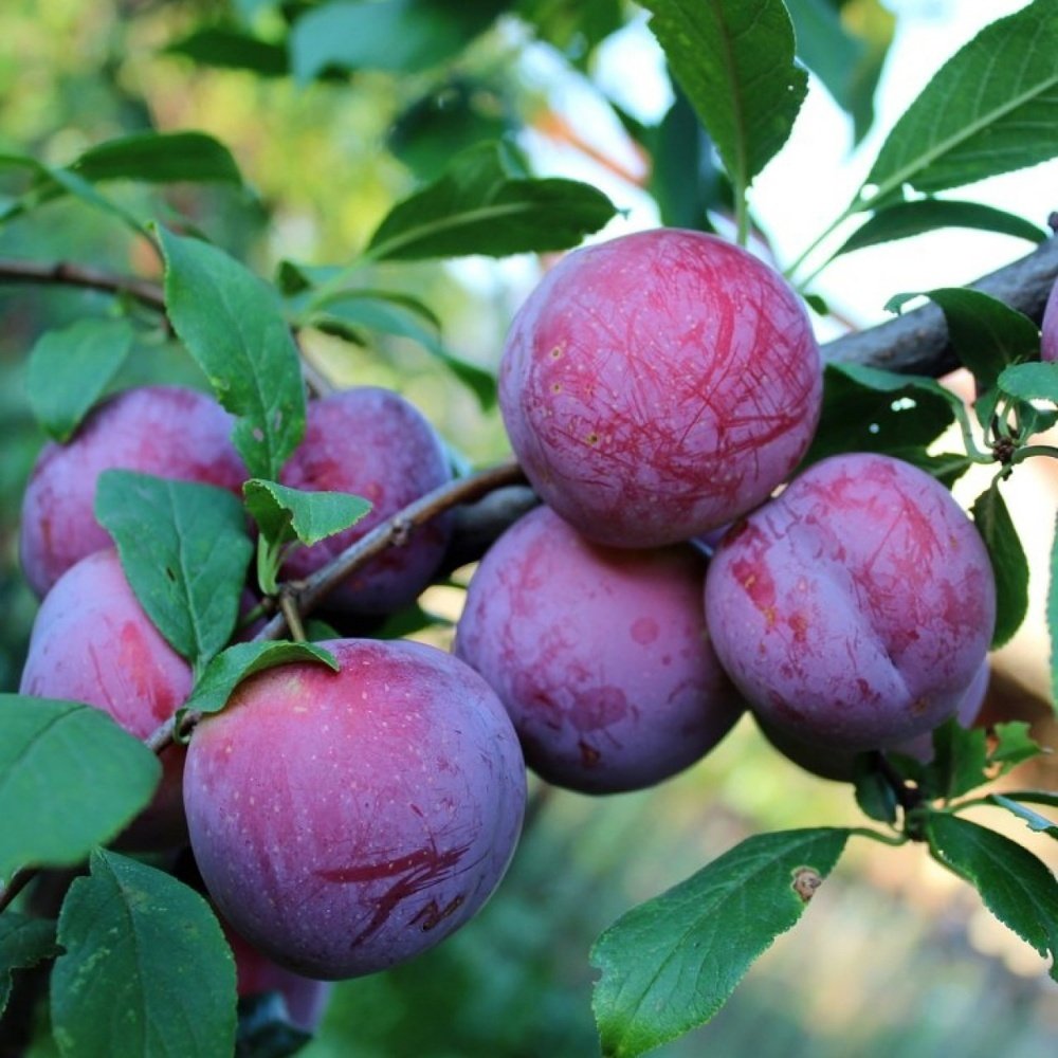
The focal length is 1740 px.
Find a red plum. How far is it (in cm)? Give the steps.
Pixel: (356, 804)
Edge pixels: (219, 909), (495, 699)
Apparent size = sqrt((495 - 219)^2 + (909 - 699)^2) = 347 px
Real size ≈ 4.9 cm
Distance from the camera = focal length * real size / apparent size = 1740 * 4.9 / 347 = 24.6 cm
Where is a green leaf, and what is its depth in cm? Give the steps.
Pixel: (489, 213)
Edge pixels: (379, 225), (607, 200)
Apparent size = sqrt((607 - 379)^2 + (225 - 200)^2) = 229 px
Real size ≈ 4.4 cm
Distance from the camera = focal length * real size / apparent size = 1740 * 4.4 / 229 = 33.4 cm
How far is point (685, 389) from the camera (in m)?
0.26
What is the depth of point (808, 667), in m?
0.26
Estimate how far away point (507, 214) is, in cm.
32.8
